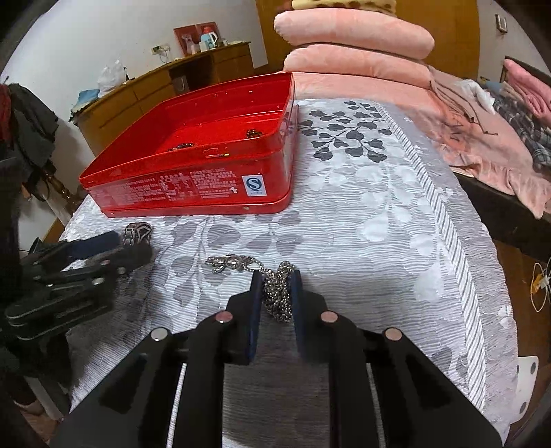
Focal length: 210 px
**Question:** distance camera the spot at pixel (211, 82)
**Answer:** ~180.7 centimetres.

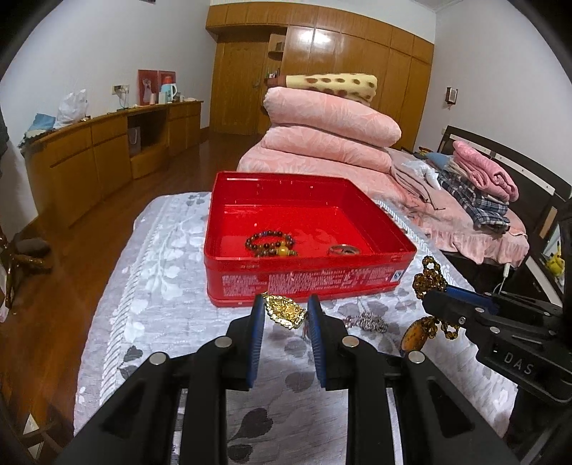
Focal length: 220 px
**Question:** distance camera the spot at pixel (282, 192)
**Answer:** ~39.9 centimetres.

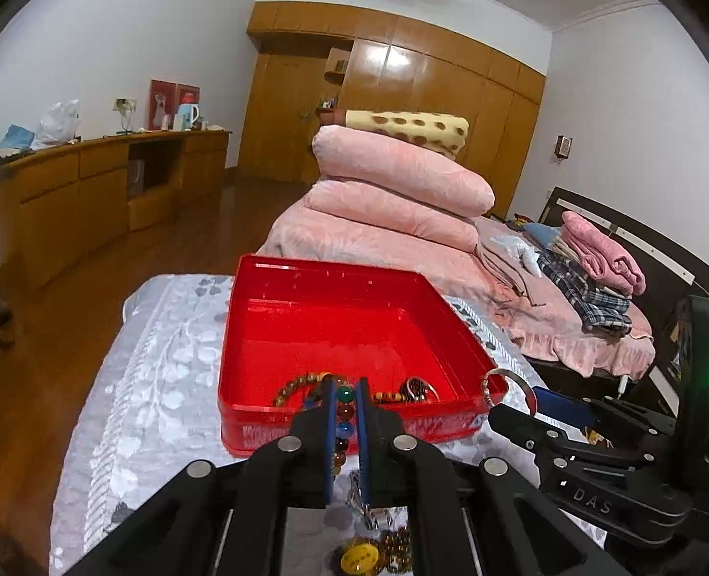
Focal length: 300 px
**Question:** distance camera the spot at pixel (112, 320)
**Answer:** ~84.7 centimetres.

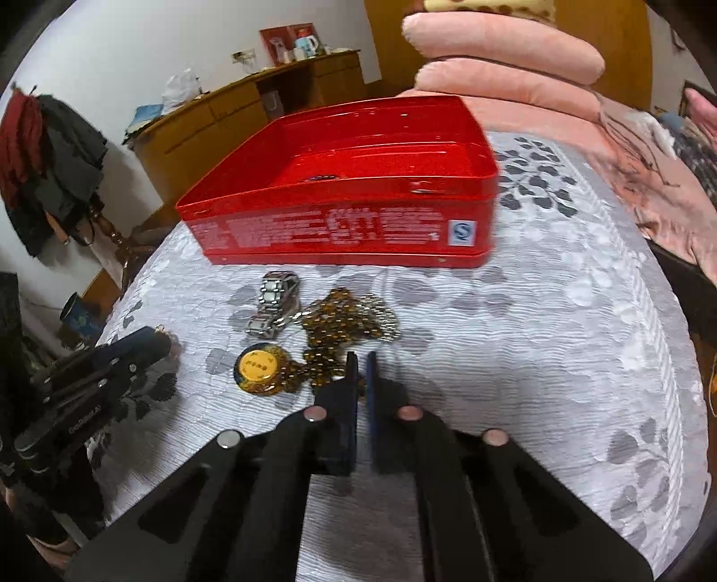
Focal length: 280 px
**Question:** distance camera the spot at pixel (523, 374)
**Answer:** ~12.2 centimetres.

